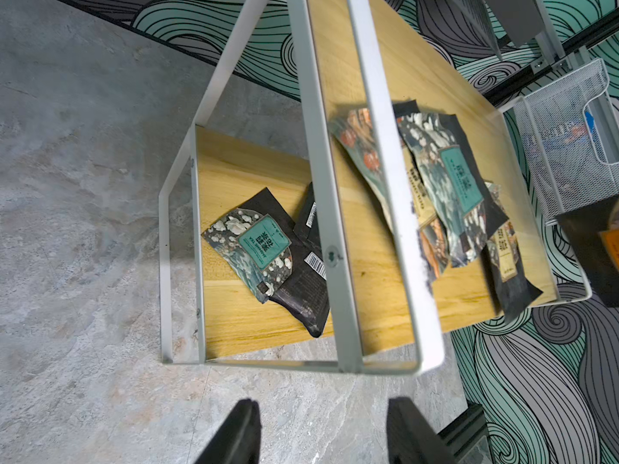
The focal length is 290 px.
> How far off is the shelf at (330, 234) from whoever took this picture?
Roughly 4.4in.
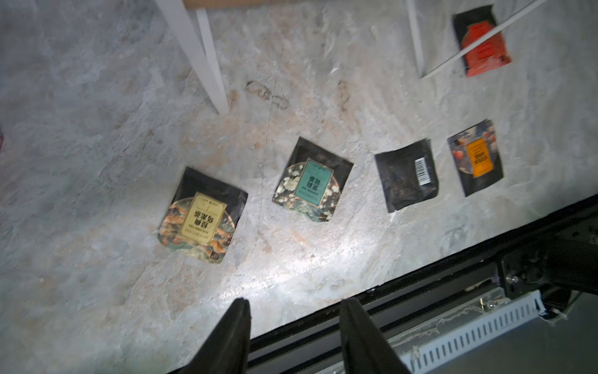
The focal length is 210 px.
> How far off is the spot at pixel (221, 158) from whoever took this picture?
Roughly 10.1in.
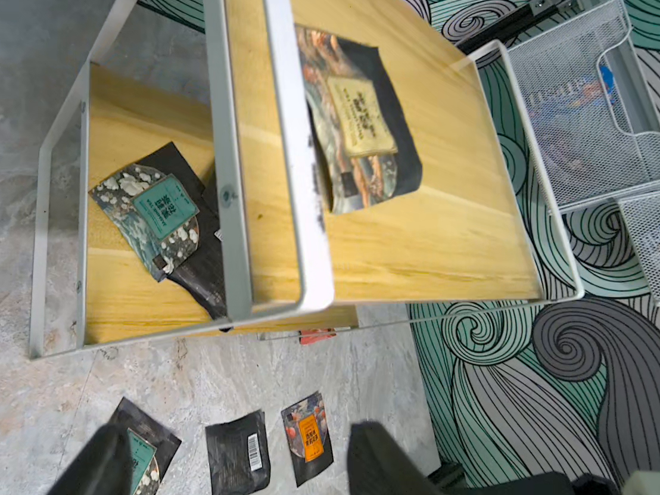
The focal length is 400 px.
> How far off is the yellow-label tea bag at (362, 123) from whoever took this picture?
Roughly 7.5in.
